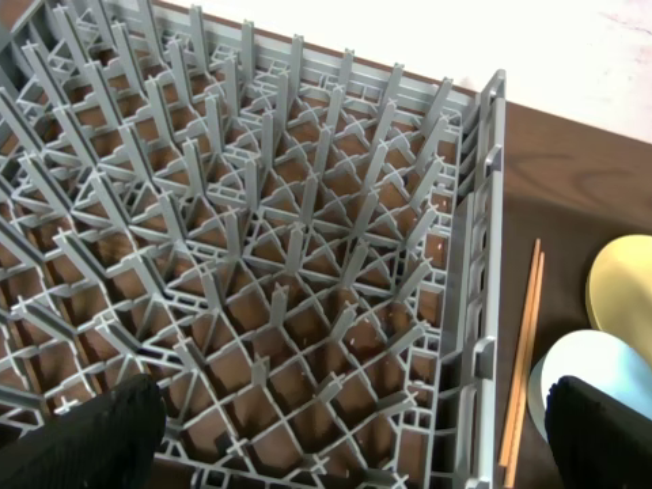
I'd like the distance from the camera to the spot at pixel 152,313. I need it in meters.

0.381 m.

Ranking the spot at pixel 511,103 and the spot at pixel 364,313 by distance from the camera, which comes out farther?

The spot at pixel 511,103.

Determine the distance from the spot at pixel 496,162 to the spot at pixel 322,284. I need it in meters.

0.197 m.

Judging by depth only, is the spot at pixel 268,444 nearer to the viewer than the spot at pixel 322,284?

Yes.

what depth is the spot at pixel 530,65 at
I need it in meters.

0.526 m.

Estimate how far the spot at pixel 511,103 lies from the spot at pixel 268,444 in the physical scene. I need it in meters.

0.508 m.

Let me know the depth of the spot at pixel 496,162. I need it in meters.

0.399 m.

